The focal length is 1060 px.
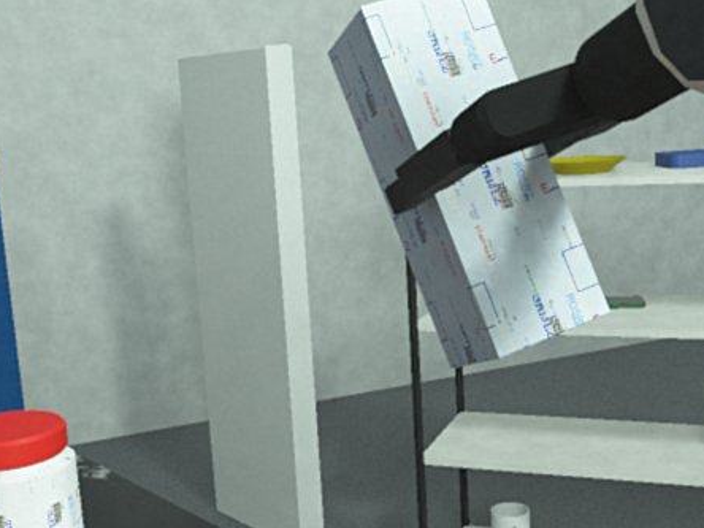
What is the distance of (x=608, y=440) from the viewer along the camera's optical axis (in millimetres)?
1886

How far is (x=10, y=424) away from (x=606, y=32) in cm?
35.0

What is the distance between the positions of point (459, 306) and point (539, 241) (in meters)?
0.057

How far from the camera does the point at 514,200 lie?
23.17 inches

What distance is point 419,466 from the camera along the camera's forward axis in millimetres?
1843

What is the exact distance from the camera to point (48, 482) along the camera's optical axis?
1.718 feet

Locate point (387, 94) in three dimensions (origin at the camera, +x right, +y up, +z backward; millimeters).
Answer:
(20, 94, -588)

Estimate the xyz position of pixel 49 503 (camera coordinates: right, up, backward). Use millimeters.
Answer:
(-152, -121, -525)

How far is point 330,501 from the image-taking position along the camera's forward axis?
2329mm

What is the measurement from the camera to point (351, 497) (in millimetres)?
2351

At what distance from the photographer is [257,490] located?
7.091 feet

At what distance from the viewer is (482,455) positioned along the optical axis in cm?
184.0

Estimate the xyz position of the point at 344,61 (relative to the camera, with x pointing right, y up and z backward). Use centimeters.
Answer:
(-0.4, 11.9, -62.6)

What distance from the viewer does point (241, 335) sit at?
83.42 inches
